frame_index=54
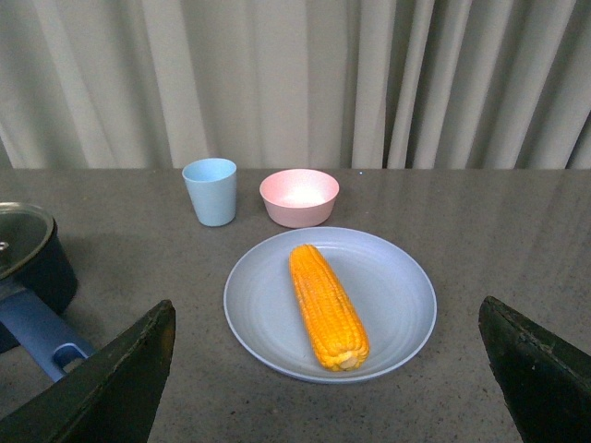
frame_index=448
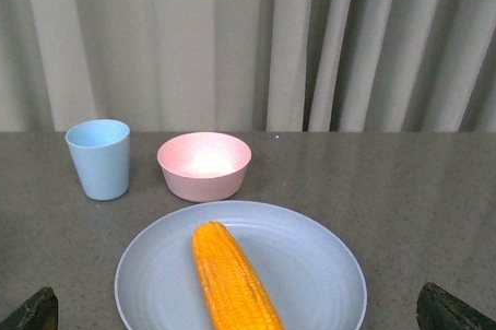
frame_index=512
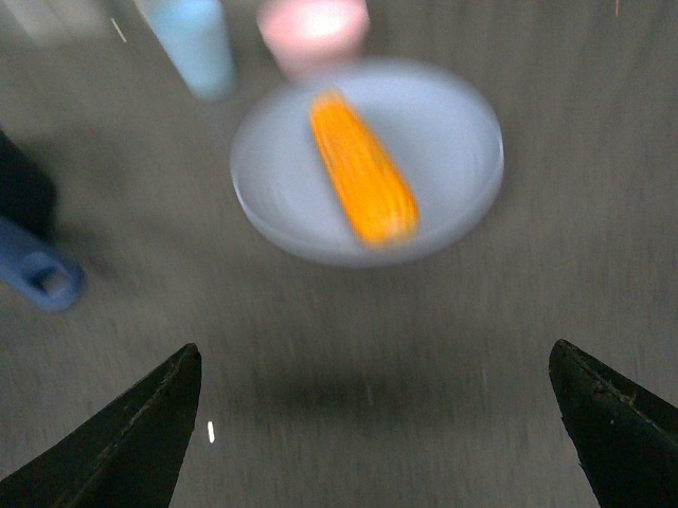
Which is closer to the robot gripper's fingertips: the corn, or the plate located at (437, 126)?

corn

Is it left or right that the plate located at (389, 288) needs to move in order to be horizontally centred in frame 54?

left

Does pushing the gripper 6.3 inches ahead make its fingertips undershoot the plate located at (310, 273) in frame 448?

Yes

